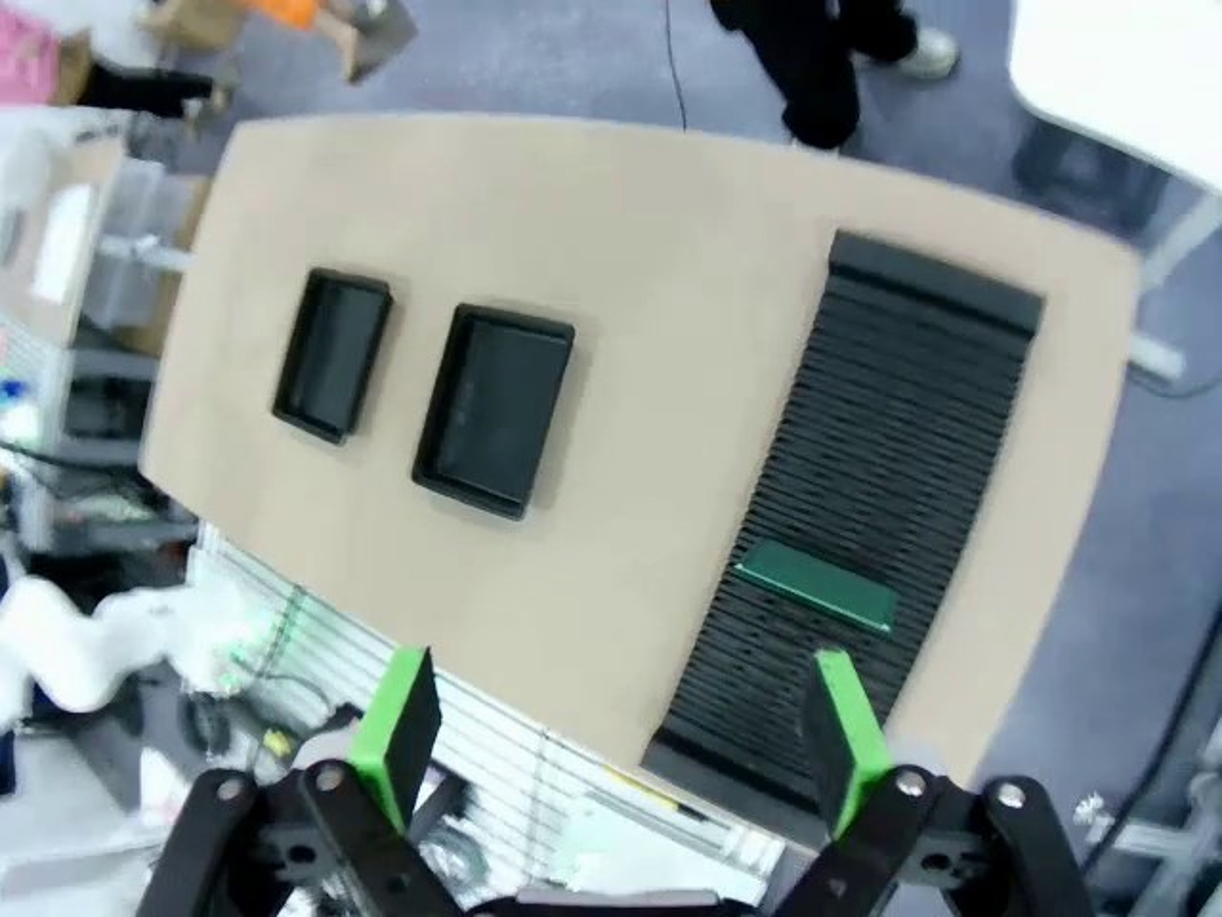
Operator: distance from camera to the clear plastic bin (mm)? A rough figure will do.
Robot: 1681 mm
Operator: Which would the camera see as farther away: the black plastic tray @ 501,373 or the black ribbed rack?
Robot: The black plastic tray
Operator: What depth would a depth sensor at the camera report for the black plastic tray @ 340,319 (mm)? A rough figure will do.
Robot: 760 mm
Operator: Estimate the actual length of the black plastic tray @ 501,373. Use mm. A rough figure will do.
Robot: 190 mm
